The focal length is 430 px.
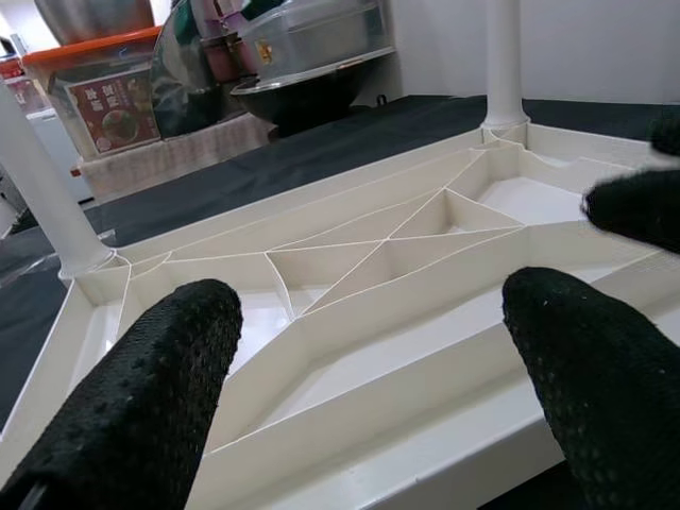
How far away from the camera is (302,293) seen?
30.0cm

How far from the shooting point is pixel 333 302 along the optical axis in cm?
24.7

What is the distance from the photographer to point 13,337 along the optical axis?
0.367m

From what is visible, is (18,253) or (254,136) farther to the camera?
(254,136)

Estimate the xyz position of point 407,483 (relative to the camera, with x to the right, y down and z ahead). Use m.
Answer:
(0.019, 0.073, 0.138)

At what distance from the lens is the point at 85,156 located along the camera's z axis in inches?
44.74

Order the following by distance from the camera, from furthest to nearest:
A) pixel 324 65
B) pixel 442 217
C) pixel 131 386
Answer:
1. pixel 324 65
2. pixel 442 217
3. pixel 131 386

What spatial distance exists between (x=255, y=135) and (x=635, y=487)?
49.19 inches

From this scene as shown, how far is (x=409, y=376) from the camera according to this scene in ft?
0.582

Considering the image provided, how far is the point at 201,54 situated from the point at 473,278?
44.84 inches

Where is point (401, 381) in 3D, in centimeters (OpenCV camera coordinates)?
(2.2, 5.2, 17.7)

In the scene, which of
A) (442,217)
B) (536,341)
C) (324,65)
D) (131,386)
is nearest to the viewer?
(131,386)

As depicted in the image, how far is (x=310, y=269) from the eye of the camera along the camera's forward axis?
300mm

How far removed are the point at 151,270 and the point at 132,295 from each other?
0.024 m

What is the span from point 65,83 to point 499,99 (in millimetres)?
1081

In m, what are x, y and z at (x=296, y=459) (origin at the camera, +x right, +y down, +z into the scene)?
(-0.020, 0.081, 0.171)

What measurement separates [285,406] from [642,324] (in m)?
0.174

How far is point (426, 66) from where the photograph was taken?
88.9 centimetres

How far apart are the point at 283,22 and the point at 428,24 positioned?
0.940 ft

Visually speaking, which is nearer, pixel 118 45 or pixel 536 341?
pixel 536 341

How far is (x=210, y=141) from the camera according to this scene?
1.183 m

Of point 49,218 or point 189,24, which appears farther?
point 189,24

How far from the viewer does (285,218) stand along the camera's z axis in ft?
1.229
